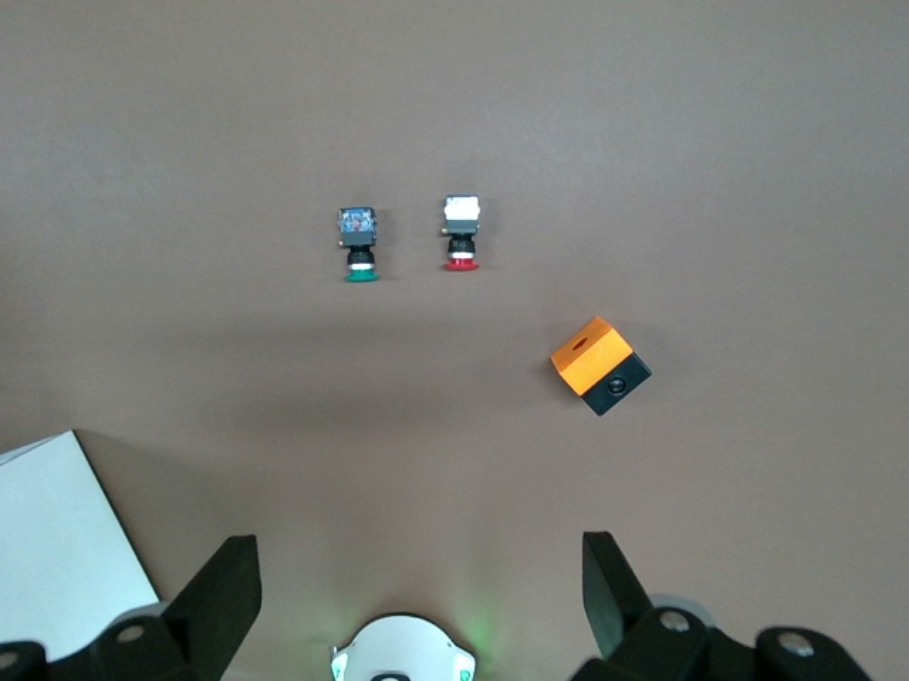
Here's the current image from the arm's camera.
Any idea how wide the orange block is? In meters, please. Number only.

0.07

Report the depth value at the orange block. In meters, please. Number only.

0.56

